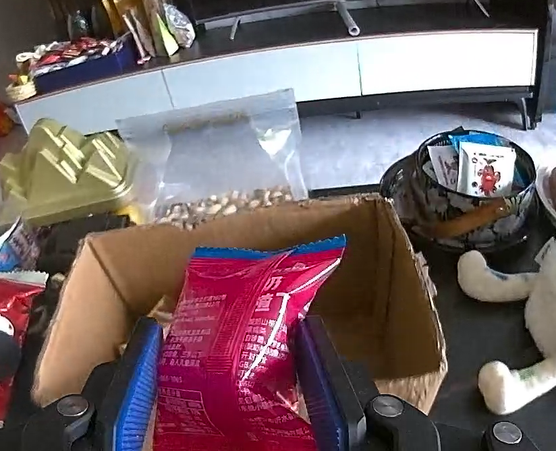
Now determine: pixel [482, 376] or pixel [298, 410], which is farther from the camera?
pixel [482, 376]
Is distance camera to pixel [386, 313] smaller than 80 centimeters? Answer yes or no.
Yes.
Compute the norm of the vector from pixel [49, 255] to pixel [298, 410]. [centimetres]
39.5
